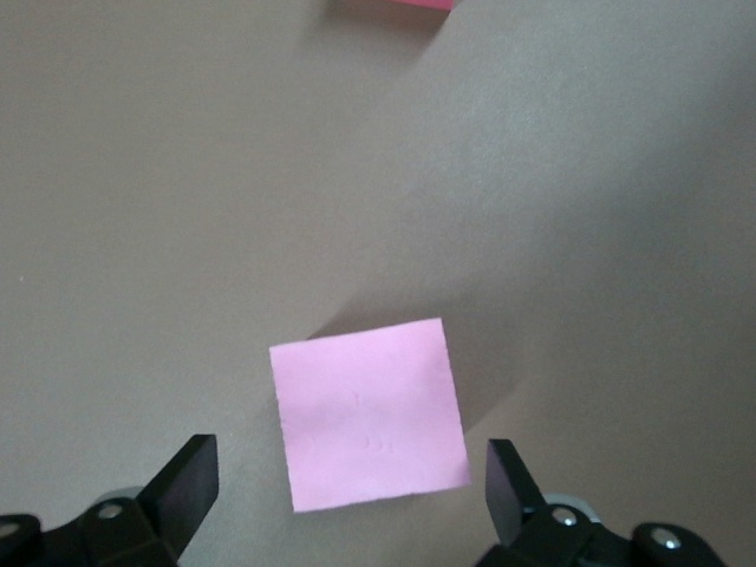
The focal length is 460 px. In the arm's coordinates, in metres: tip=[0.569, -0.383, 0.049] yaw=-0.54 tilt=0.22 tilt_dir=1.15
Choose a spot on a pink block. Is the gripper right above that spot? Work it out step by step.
Pink block: pixel (367, 412)
Spot straight below the gripper: (352, 461)
Error right in the picture ≈ 0.006 m
Error up in the picture ≈ 0.017 m
Picture right, in the arm's axes = (cos(yaw), sin(yaw)) = (cos(-0.54), sin(-0.54)) = (0.858, -0.514)
Picture up, in the arm's axes = (-sin(yaw), cos(yaw)) = (0.514, 0.858)
Move = error right * picture right + error up * picture up = 0.006 * (0.858, -0.514) + 0.017 * (0.514, 0.858) = (0.014, 0.012) m
Target = tip + move = (0.569, -0.383) + (0.014, 0.012) = (0.583, -0.371) m
Distance to move = sqrt(0.014^2 + 0.012^2) = 0.018 m
Lined up (within 0.02 m)? 0.018 < 0.02, so yes
